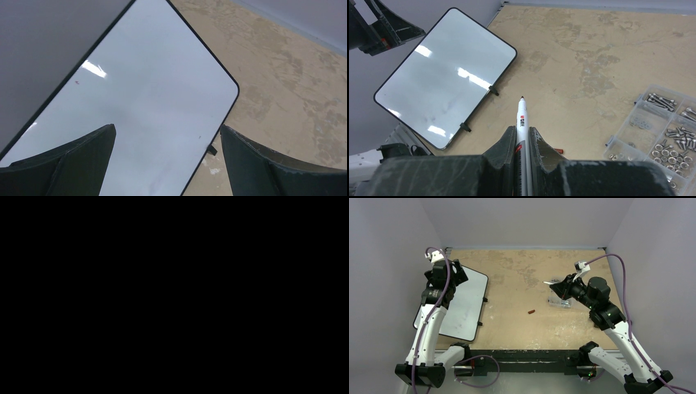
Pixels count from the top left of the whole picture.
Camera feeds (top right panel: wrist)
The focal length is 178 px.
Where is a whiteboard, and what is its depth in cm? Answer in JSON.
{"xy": [443, 78], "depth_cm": 58.5}
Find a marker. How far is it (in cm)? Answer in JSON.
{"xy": [521, 118], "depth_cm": 14.6}
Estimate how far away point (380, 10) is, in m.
0.33
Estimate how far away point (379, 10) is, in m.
0.33
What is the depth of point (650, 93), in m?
0.40
